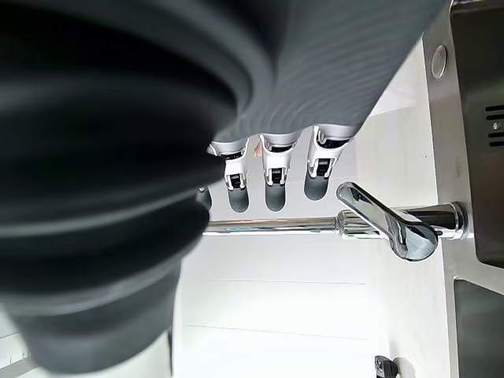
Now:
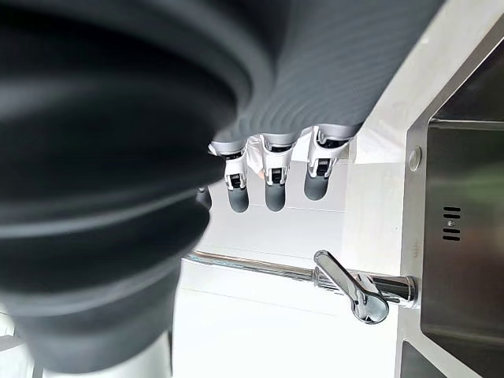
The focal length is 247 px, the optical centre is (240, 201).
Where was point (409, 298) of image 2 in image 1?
[456, 227]
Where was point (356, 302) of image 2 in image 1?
[393, 240]
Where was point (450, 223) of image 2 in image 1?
[495, 125]
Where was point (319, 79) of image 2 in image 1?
moved
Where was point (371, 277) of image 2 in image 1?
[405, 211]
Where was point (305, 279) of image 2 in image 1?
[327, 228]
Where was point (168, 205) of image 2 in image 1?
on the gripper
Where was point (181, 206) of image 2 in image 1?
on the gripper
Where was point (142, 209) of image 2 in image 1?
on the gripper
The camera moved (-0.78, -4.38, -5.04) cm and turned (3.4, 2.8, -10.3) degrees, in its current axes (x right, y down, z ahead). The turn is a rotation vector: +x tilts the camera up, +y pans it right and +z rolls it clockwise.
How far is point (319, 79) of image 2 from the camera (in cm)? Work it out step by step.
In image 1: it moved, so can't triangulate
Depth by eye: about 7.7 cm
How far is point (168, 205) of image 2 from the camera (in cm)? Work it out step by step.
In image 1: it moves with the camera, so can't triangulate
Depth by eye: about 6.8 cm
